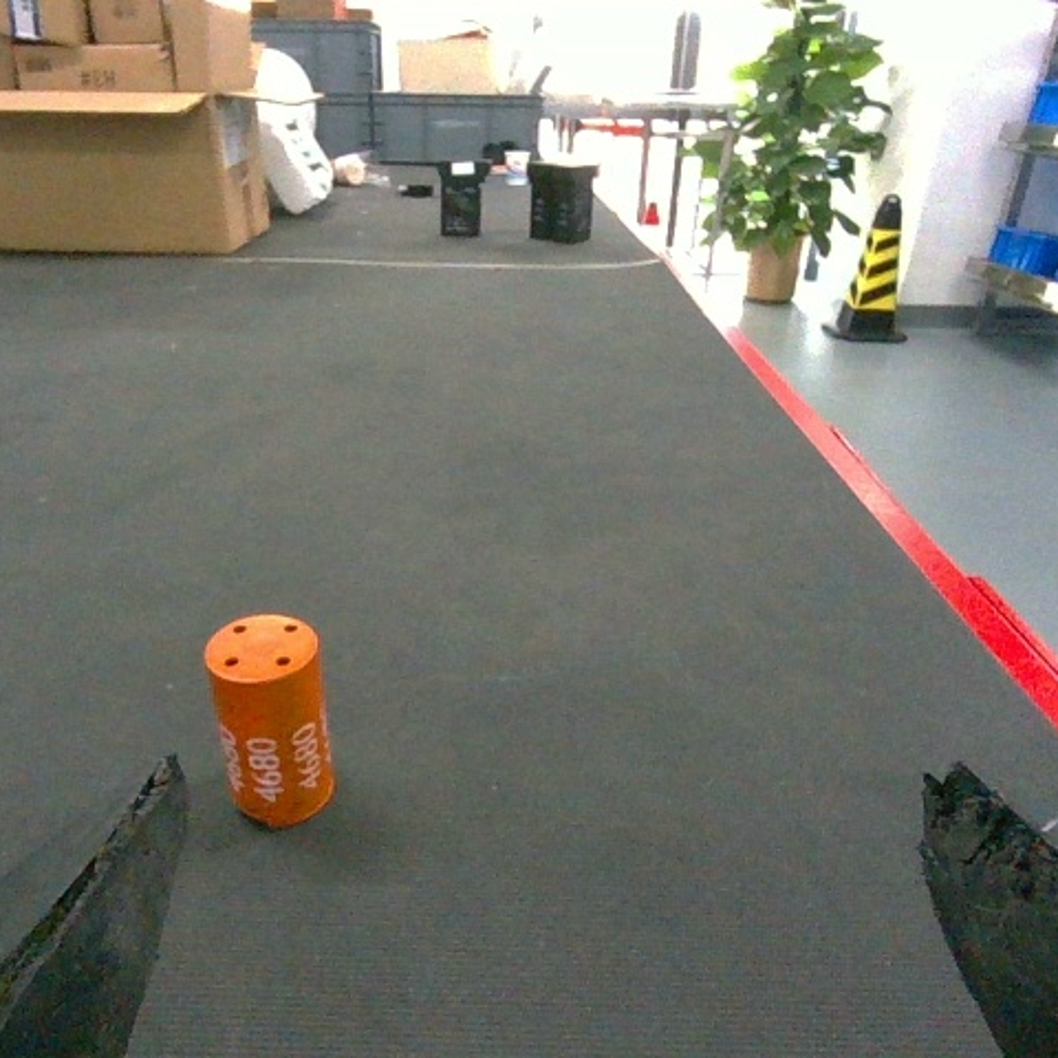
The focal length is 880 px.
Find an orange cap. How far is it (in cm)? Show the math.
Pixel: (270, 719)
Opposite edges: (255, 616), (295, 824)
Apparent size = √((295 − 255)² + (824 − 616)²) = 212 px
Actual size ≈ 8.9 cm
Distance = focal length × actual size / apparent size = 880 × 8.9 / 212 = 36.9 cm
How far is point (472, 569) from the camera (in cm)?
56.3
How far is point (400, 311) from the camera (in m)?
1.15
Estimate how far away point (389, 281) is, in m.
1.31
